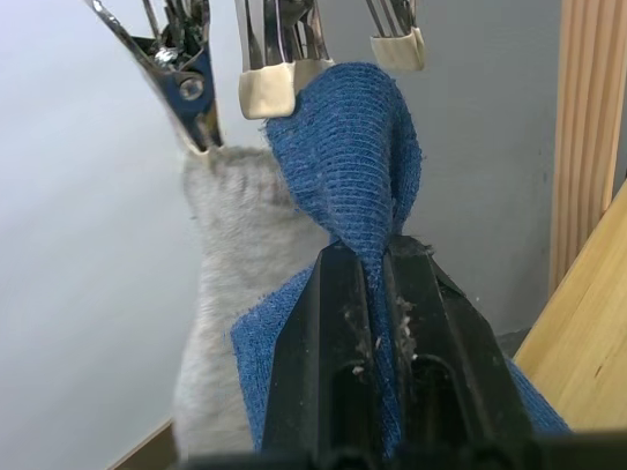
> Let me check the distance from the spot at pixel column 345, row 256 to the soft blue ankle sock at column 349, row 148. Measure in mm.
23 mm
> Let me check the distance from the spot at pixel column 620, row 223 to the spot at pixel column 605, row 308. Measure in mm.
98 mm
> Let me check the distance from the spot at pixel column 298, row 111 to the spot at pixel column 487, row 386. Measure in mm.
74 mm
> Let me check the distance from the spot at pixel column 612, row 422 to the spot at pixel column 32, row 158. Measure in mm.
787 mm
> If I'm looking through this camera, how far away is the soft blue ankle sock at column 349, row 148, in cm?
9.4 cm
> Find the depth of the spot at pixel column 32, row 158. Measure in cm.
70.8 cm
